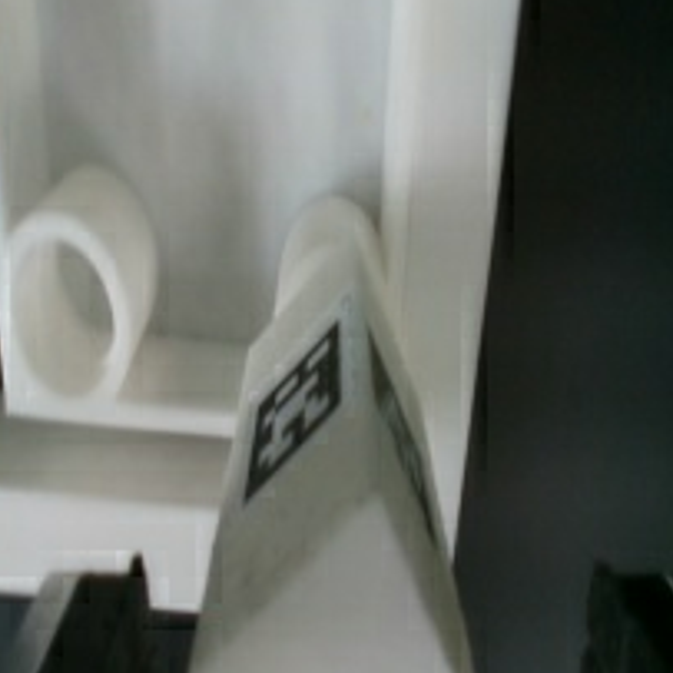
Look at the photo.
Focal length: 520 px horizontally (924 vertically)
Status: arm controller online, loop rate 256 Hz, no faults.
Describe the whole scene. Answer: A pale, angular object with black-and-white square-patterned markers on its faces extends up from the bottom of the view toward a white structure with raised edges. A hollow white cylinder sits on the left side of the structure. The area on the right is very dark, and dark gripper parts show at the bottom corners.
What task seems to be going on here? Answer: It looks like the gripper is positioning a pale object with patterned markers at a white structure, perhaps to insert or remove it.
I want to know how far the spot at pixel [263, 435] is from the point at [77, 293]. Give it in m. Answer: 0.085
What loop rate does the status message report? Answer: 256 Hz
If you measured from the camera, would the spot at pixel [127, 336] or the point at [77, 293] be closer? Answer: spot at pixel [127, 336]
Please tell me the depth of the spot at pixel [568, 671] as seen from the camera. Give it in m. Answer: 0.200
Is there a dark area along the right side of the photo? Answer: Yes, the right side of the photo is very dark.
